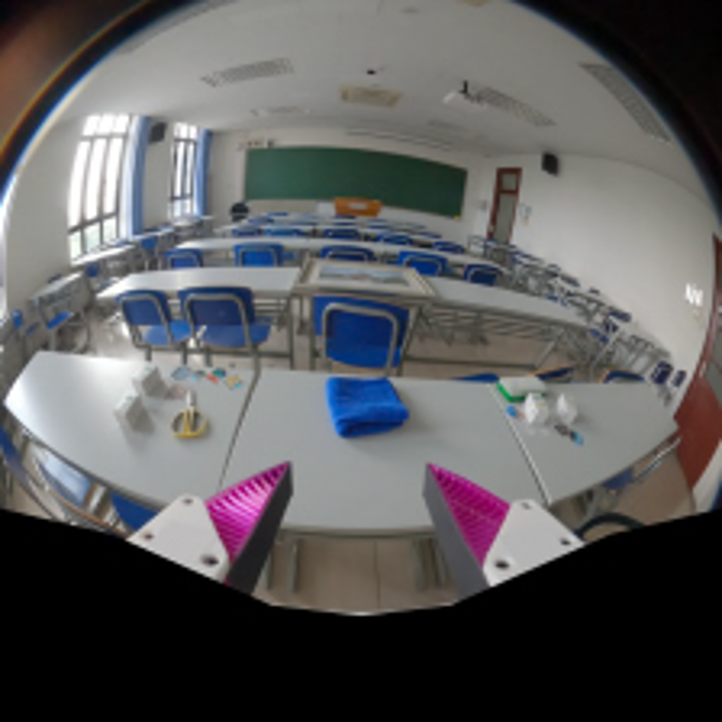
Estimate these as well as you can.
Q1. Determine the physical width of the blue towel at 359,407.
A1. 0.15 m

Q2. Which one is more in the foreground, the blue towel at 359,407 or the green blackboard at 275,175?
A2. the blue towel

